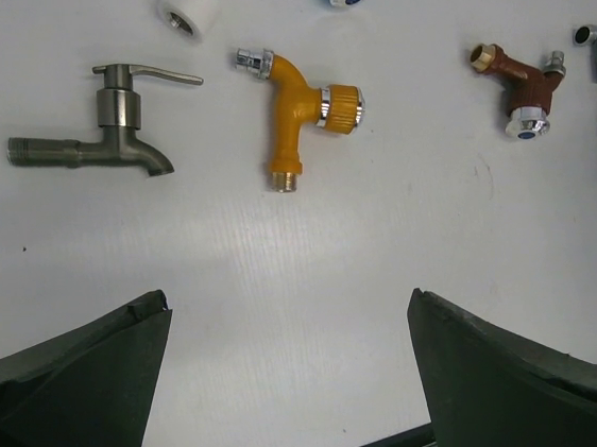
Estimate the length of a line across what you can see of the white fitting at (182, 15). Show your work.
Actual size ~ 4.1 cm
Endpoints: (160, 15), (217, 15)
Apparent size = 217 - 160 = 57 px
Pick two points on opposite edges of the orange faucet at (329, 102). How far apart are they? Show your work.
Actual size ~ 6.9 cm
Endpoints: (275, 118), (360, 93)
Apparent size = sqrt((360 - 275)**2 + (118 - 93)**2) = 89 px
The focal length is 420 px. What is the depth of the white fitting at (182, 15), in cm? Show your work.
Depth = focal length * actual size / apparent size = 420 * 4.1 / 57 = 30.2 cm
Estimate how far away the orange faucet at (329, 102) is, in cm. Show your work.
Depth = focal length * actual size / apparent size = 420 * 6.9 / 89 = 32.6 cm
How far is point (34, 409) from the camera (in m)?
0.072
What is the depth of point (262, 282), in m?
0.346
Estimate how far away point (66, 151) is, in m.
0.282
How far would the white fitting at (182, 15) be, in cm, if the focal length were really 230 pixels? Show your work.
Depth = focal length * actual size / apparent size = 230 * 4.1 / 57 = 16.5 cm
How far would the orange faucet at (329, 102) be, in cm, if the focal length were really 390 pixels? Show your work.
Depth = focal length * actual size / apparent size = 390 * 6.9 / 89 = 30.2 cm
